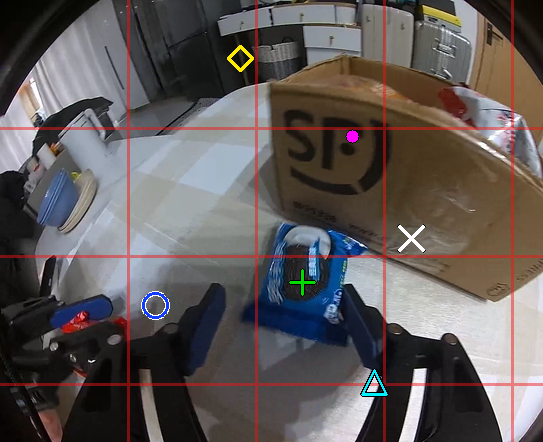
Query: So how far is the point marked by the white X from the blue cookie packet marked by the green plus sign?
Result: 7.3 cm.
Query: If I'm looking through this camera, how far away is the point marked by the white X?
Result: 11.0 cm.
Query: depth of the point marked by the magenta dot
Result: 8.3 cm.
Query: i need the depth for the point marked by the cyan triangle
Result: 9.7 cm.
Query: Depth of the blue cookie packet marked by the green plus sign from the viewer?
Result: 11.8 cm.
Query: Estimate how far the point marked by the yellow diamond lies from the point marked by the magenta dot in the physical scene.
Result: 186.8 cm.
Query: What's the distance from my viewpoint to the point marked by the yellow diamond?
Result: 124.1 cm.
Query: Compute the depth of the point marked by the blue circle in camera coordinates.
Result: 13.3 cm.
